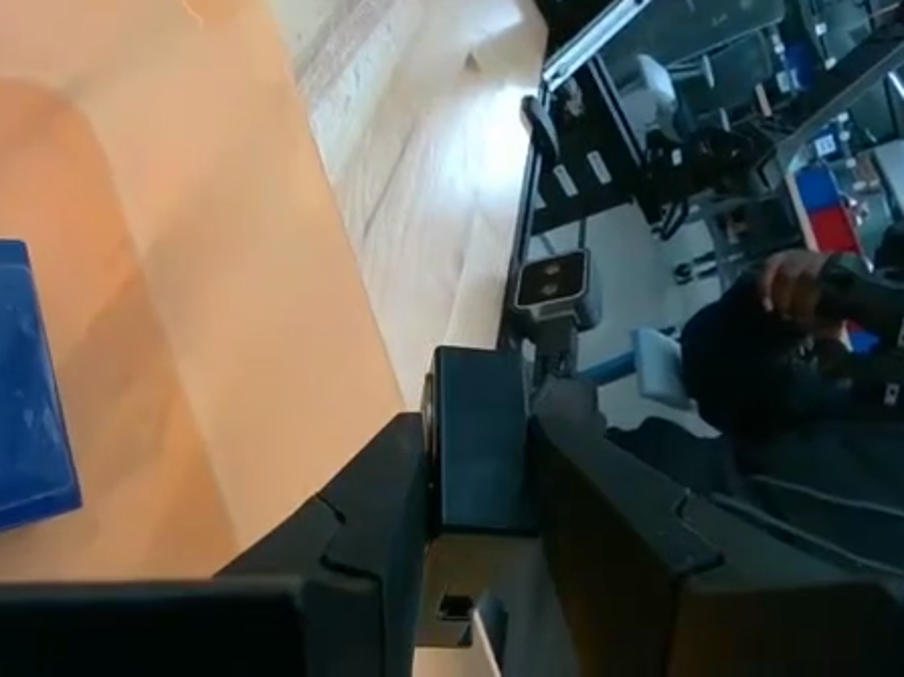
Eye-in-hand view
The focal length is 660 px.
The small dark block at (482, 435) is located 11mm from the end effector's fingertips.
